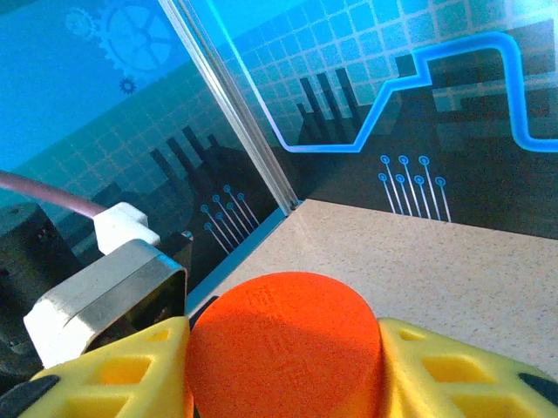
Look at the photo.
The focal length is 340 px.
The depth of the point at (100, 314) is 95 millimeters.
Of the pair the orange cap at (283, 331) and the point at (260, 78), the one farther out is the point at (260, 78).
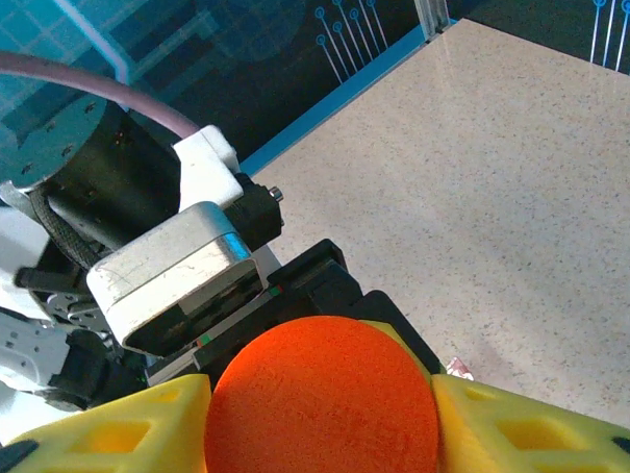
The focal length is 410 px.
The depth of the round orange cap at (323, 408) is 82 millimeters.
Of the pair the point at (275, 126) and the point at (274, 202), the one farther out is the point at (275, 126).
